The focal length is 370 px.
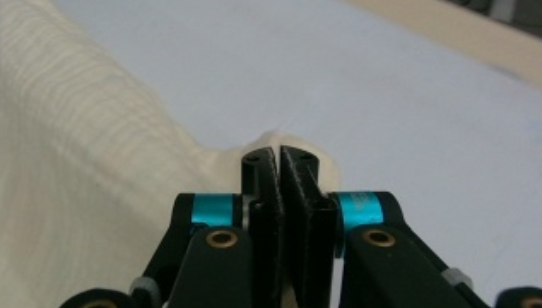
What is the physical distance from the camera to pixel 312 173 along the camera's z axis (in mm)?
93

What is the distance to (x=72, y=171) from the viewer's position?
17.9cm

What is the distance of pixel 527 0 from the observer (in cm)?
135.4

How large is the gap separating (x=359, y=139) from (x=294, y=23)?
0.119m

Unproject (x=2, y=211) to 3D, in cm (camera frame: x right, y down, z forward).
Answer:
(-14.0, 3.0, 17.9)

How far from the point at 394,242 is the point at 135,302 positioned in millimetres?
47

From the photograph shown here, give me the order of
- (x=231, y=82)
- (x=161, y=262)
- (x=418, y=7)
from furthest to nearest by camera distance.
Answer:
(x=418, y=7) > (x=231, y=82) > (x=161, y=262)

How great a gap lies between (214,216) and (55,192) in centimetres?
13.8

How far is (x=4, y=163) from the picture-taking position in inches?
7.53

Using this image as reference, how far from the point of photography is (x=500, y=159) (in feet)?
0.753

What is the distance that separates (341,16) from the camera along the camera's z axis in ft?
0.997

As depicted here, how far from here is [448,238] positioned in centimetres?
19.7

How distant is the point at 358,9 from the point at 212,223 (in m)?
0.277

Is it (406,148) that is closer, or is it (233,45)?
(406,148)

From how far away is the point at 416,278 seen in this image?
6.2 centimetres

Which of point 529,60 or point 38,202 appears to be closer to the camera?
point 38,202

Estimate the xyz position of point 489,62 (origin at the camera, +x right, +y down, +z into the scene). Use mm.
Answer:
(154, -65, 280)

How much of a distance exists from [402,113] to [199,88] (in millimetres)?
133

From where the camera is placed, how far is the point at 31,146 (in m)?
0.190

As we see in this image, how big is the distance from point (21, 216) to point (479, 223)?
9.38 inches

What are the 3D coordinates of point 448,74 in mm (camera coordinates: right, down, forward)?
(123, -55, 271)

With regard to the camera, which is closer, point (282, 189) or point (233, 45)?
point (282, 189)

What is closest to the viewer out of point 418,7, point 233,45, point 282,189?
point 282,189
